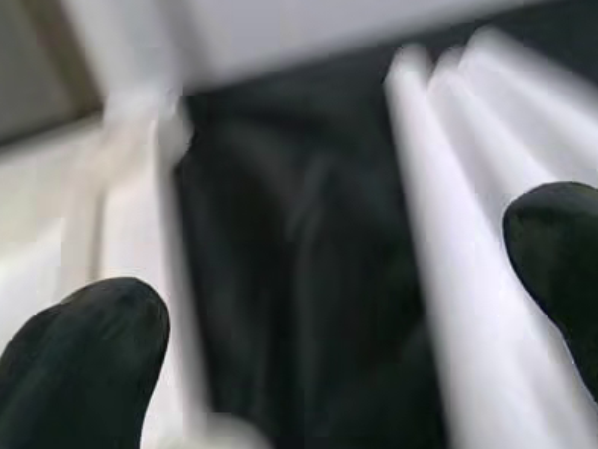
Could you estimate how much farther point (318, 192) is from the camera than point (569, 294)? 20cm
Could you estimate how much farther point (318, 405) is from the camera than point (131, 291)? 8cm
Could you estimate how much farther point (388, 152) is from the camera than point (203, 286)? 8cm
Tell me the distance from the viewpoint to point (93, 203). 28cm
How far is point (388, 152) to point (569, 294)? 23cm
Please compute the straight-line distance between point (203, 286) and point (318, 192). 8cm
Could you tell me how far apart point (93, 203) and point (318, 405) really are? 15cm
